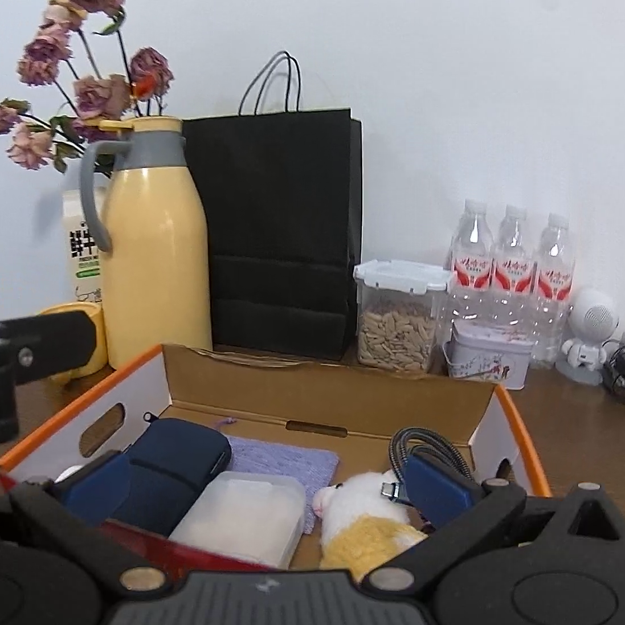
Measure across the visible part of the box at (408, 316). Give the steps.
Physical size ≈ 9.7 cm
Edges: (359, 308), (437, 321)
Size in pixels = √((437 - 359)² + (321 - 308)²) = 79 px
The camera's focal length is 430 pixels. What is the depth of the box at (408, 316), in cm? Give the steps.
Distance from the camera = focal length × physical size / size in pixels = 430 × 9.7 / 79 = 52.8 cm
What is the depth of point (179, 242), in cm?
46.5
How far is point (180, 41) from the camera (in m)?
0.566
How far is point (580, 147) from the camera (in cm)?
43.2
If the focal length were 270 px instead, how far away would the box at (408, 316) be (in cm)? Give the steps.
Distance from the camera = focal length × physical size / size in pixels = 270 × 9.7 / 79 = 33.2 cm
